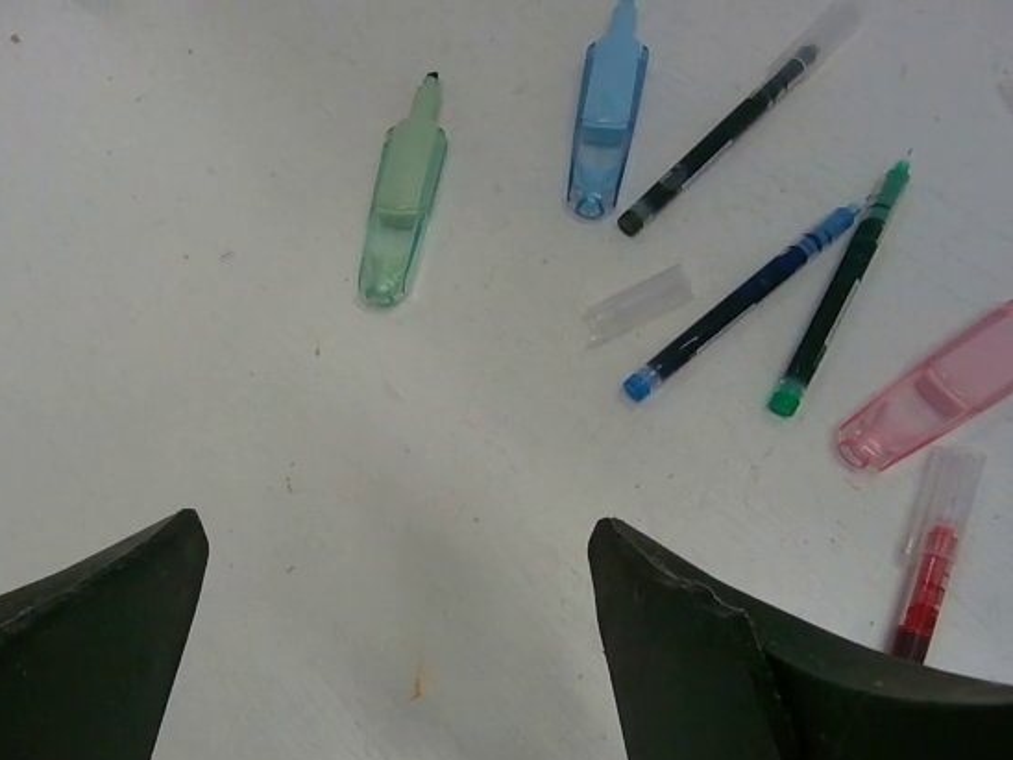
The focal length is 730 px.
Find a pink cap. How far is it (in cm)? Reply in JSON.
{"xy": [969, 374], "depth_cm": 24.3}
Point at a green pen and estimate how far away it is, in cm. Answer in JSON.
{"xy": [414, 143], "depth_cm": 30.8}
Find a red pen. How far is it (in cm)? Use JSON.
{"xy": [952, 470], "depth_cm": 24.5}
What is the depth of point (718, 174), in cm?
29.4
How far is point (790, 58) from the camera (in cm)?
30.5
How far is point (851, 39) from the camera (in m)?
0.304
